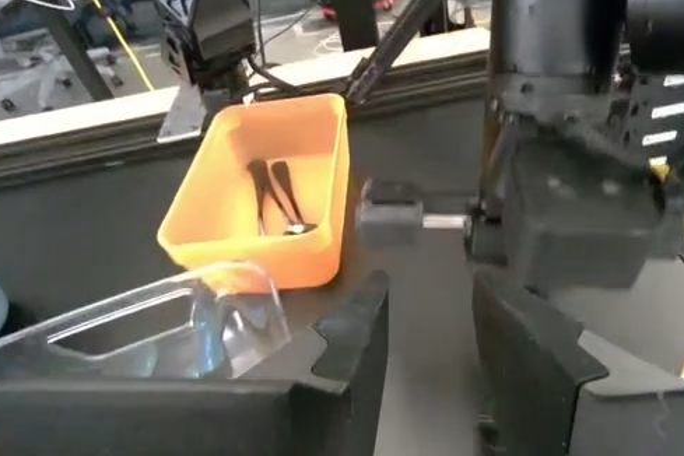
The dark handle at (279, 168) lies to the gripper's left.
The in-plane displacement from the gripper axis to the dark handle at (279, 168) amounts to 12.4 centimetres to the left and 6.6 centimetres down.
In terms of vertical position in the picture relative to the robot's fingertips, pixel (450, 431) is further down.
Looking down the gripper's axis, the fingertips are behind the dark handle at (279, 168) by 36.0 centimetres.
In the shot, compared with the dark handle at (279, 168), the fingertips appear lower.
